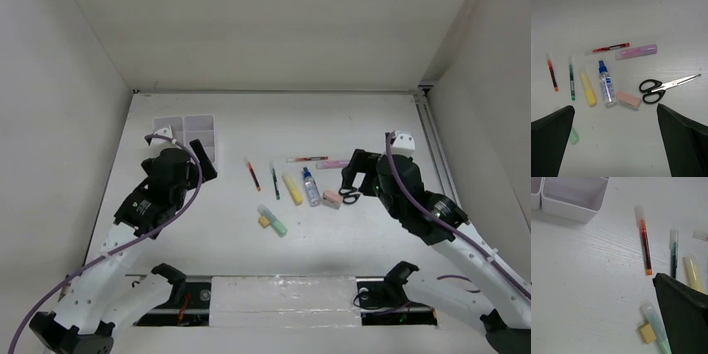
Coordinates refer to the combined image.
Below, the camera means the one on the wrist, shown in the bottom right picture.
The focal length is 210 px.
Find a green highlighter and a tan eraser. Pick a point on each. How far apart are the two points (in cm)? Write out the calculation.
Green highlighter: pixel (657, 331), depth ~ 38.9 cm
Tan eraser: pixel (645, 331), depth ~ 38.5 cm
Offset in the image plane ~ 2.4 cm
Depth offset = 38.9 - 38.5 = 0.4 cm
Total distance = sqrt(offset in the image plane**2 + depth offset**2) = sqrt(2.4**2 + 0.4**2) = 2.4 cm
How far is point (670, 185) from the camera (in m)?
0.458
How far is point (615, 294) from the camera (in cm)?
38.9
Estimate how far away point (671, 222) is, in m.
0.445
